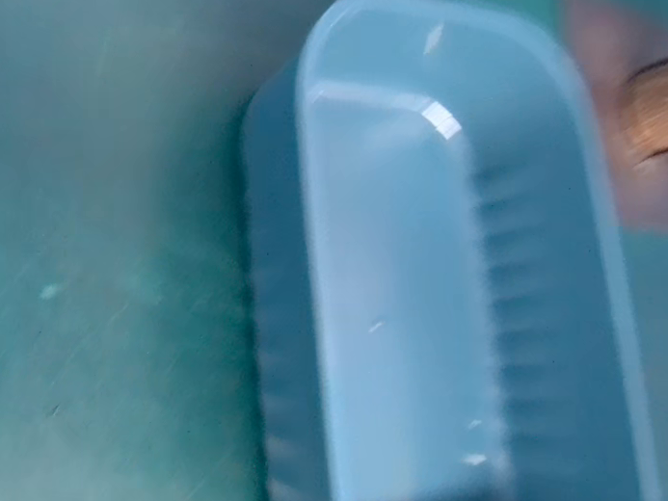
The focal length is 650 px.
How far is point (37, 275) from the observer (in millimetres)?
221

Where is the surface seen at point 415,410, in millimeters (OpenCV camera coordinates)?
(32, 67, 326)

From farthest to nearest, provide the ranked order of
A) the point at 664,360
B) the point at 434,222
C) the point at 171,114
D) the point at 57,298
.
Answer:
the point at 664,360
the point at 434,222
the point at 171,114
the point at 57,298

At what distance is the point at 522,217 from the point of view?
1.152 feet

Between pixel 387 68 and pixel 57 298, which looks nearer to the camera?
pixel 57 298

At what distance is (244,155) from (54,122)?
81mm

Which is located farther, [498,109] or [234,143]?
[498,109]

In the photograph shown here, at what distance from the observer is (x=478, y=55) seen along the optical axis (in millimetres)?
308

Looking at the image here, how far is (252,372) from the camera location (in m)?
0.275

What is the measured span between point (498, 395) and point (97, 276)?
0.702 feet

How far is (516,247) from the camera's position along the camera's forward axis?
0.354m

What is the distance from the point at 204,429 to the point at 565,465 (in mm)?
172

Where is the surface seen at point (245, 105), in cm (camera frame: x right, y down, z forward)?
(-4.0, -6.0, 28.4)

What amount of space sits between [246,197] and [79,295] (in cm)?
8.3

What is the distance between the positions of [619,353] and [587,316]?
0.71 inches

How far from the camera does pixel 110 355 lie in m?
0.237

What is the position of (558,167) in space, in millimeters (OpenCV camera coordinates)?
(99, -38, 337)

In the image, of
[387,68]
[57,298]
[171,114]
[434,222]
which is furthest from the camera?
[434,222]

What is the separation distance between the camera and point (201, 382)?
260mm

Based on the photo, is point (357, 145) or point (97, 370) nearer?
point (97, 370)

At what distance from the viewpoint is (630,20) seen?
0.480 metres

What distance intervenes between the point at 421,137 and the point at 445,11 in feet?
0.256

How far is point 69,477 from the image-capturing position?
8.85 inches
